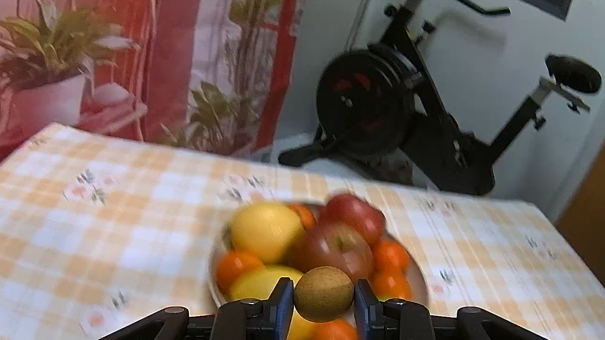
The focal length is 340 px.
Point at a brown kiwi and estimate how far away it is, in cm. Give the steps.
Location: (324, 293)
Edges: (324, 266), (324, 322)
Size in the image = 322 - 266 = 56 px
Real size ≈ 2.4 cm
Depth = focal length × real size / size in the image = 340 × 2.4 / 56 = 14.6 cm
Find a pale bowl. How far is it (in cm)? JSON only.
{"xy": [413, 269], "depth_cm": 32.1}
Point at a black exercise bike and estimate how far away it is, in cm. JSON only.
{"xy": [420, 97], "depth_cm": 121.4}
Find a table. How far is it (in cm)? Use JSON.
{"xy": [76, 225], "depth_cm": 28.1}
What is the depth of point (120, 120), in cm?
57.2
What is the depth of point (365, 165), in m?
1.540
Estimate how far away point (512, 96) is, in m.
1.195
